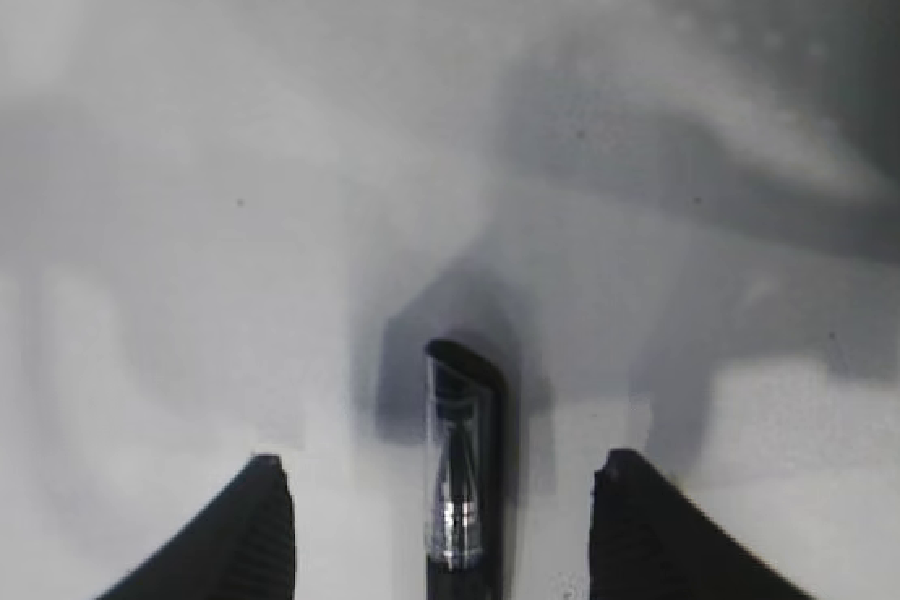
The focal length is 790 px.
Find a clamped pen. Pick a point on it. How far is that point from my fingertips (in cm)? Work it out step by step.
Where the fingertips would meet: pixel (436, 475), depth: about 12.1 cm
Clamped pen: pixel (464, 383), depth: about 12.6 cm
Forward = object depth - fingertip depth = 12.6 - 12.1 = 0.5 cm
Right of the fingertips: about 0.4 cm
Down from the fingertips: about -1.4 cm
Total distance = sqrt(forward^2 + right^2 + down^2) = sqrt(0.5^2 + 0.4^2 + (-1.4)^2) = 1.5 cm
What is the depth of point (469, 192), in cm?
12.5
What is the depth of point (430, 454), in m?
0.132
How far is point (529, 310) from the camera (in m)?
0.129
